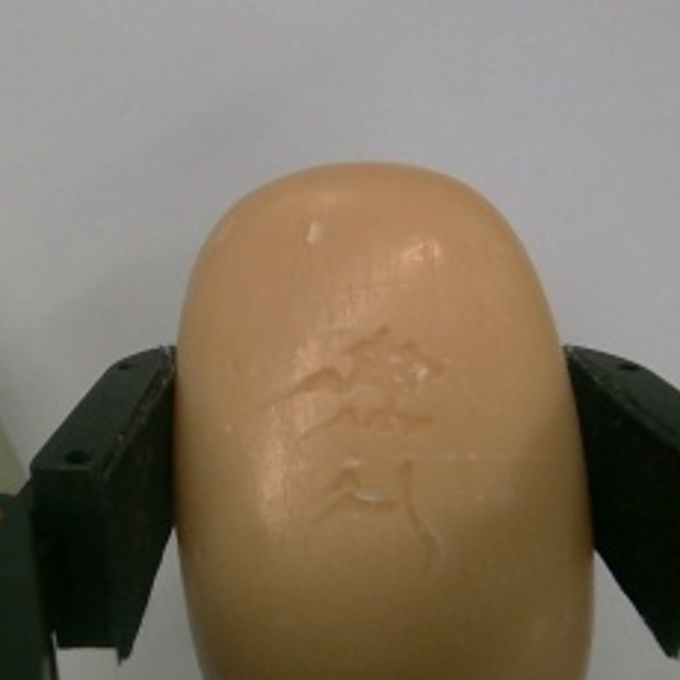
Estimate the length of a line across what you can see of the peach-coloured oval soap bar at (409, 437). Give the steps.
Real size ~ 5.2 cm
Opposite edges: (178, 437), (577, 437)
Size in the image = 577 - 178 = 399 px
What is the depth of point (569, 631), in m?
0.08
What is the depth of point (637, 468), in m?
0.08
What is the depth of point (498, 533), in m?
0.07
